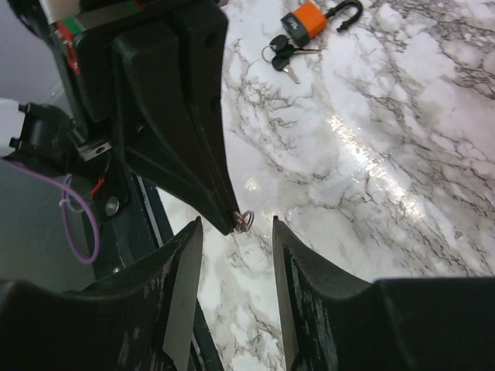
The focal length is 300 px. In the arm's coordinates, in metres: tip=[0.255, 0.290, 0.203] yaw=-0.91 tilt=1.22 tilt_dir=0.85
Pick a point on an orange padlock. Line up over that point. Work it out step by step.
Orange padlock: at (307, 22)
Going straight down, the gripper lands at: (328, 254)
Offset right in the image ~ 0.007 m, ignoring height (the point only appears left of the landing spot because of the viewpoint)
Offset up in the image ~ 0.271 m
Image right, in the arm's axes = (cos(yaw), sin(yaw)) = (cos(-0.91), sin(-0.91)) = (0.614, -0.790)
Image up, in the arm's axes = (-sin(yaw), cos(yaw)) = (0.790, 0.614)
Move = offset right * image right + offset up * image up = 0.007 * (0.614, -0.790) + 0.271 * (0.790, 0.614) = (0.218, 0.161) m
Goal = tip + move = (0.255, 0.290) + (0.218, 0.161) = (0.473, 0.451) m
Distance to move = sqrt(0.218**2 + 0.161**2) = 0.271 m
Lined up before the move (within 0.02 m)? 0.271 >= 0.02, so no
